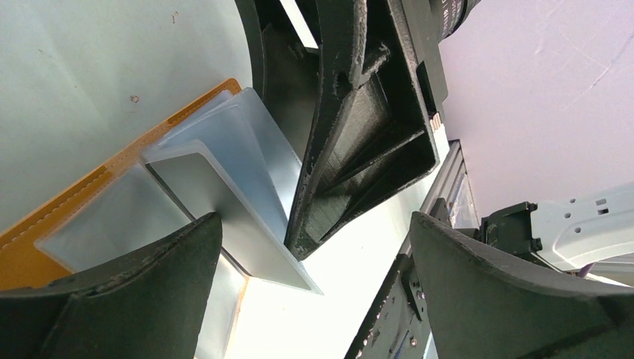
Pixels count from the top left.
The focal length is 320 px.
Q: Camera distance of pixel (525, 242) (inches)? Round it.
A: 14 inches
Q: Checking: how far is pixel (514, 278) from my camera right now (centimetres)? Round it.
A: 7 centimetres
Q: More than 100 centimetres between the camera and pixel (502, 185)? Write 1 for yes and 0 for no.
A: 0
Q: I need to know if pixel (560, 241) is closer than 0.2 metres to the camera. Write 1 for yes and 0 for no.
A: 0
